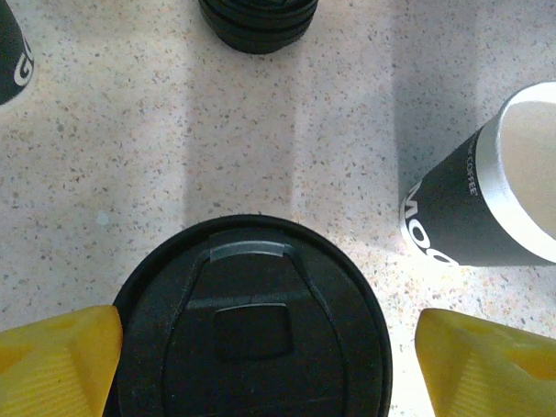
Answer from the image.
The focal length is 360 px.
If the camera had to face away from the dark printed cup at x=481, y=210, which way would it rotate, left or right?
left
If the goal is to get the dark printed cup at x=481, y=210 nearer the photo's vertical midline, should I tap its left or right side?
right
If y increases upward from the bottom of the image, is the y of the dark printed cup at x=481, y=210 minus the y of the lid at x=249, y=316 negative or positive?
positive
Which is safer from a crop that removes the bottom part of the photo, the dark printed cup at x=481, y=210 or the lid at x=249, y=316?
the dark printed cup
